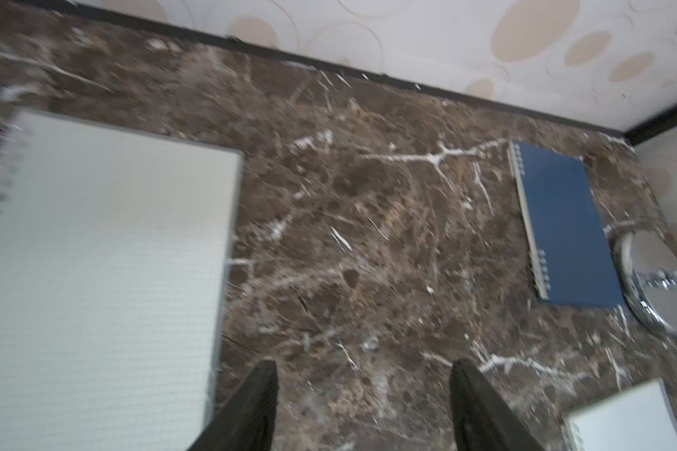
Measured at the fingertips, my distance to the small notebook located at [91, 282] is 21.6 centimeters.
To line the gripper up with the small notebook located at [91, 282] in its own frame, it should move 18.6 centimeters left and 4.8 centimeters down.
